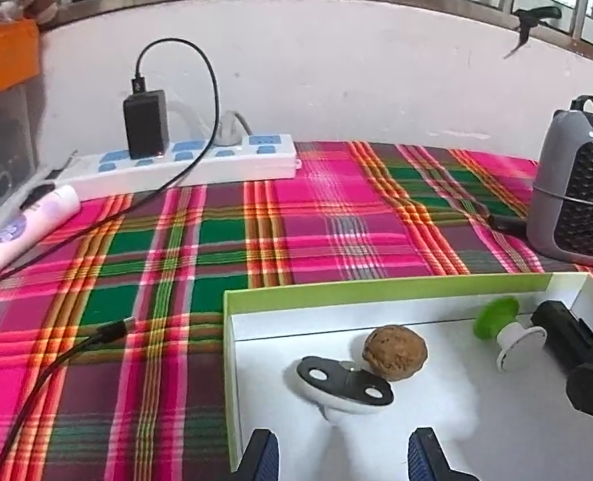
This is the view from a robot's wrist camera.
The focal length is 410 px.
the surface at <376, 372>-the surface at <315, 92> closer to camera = surface at <376, 372>
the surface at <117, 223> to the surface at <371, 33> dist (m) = 0.39
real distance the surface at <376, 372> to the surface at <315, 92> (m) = 0.44
